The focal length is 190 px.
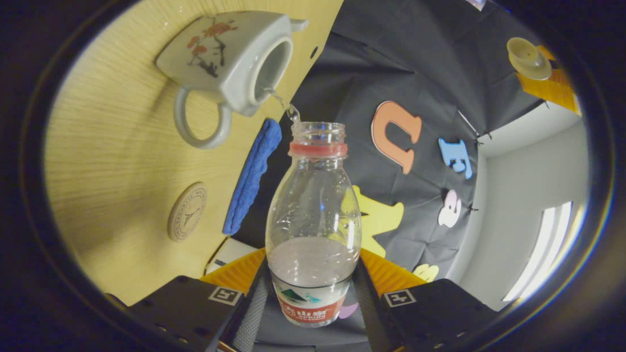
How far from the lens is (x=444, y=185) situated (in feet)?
2.881

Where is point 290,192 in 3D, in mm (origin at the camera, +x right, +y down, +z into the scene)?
(-13, 11, 103)

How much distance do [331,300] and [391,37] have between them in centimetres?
104.0

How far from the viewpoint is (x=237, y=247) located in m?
0.519

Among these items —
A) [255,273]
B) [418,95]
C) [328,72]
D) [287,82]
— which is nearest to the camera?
[255,273]

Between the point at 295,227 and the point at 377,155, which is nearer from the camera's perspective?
the point at 295,227

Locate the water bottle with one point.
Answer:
(314, 215)

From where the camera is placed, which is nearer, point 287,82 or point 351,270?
point 351,270

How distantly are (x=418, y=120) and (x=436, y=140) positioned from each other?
0.624ft

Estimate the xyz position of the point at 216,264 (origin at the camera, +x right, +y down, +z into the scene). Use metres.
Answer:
(-0.261, 0.275, 0.391)

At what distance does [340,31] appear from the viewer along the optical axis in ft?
2.200

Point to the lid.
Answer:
(527,56)

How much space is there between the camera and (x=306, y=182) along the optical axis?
102 millimetres

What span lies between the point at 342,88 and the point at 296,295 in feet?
2.842

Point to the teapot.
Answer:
(229,59)

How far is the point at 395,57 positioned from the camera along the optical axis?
73.8 centimetres

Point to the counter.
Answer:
(113,186)

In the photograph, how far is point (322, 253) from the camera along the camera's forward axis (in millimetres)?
96

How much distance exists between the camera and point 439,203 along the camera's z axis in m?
0.854

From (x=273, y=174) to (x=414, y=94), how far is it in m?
0.934

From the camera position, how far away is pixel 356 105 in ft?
2.467
